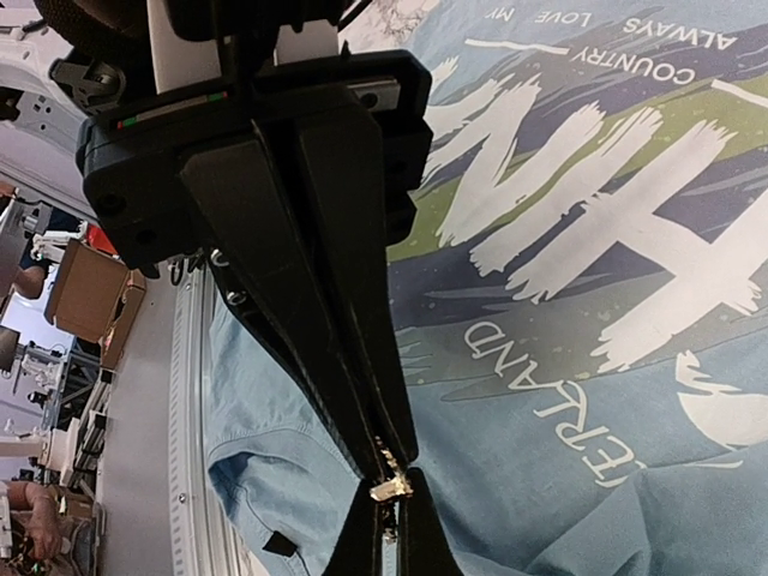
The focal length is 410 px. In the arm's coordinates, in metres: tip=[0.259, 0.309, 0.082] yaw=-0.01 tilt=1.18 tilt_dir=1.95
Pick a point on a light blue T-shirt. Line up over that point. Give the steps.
Light blue T-shirt: at (580, 270)
Where the gripper would land: (502, 496)
Offset right in the image ≈ 0.049 m
Offset up in the image ≈ 0.079 m
Image right, in the arm's axes = (cos(yaw), sin(yaw)) = (cos(-0.01), sin(-0.01)) = (1.000, -0.010)
Image up, in the arm's axes = (-sin(yaw), cos(yaw)) = (0.010, 1.000)
Move = offset right × image right + offset up × image up = 0.049 × (1.000, -0.010) + 0.079 × (0.010, 1.000) = (0.050, 0.079) m
Goal = tip + move = (0.259, 0.309) + (0.050, 0.079) = (0.309, 0.388) m
Length of the move = √(0.050² + 0.079²) = 0.093 m
Already lined up (within 0.02 m)? 0.093 ≥ 0.02, so no
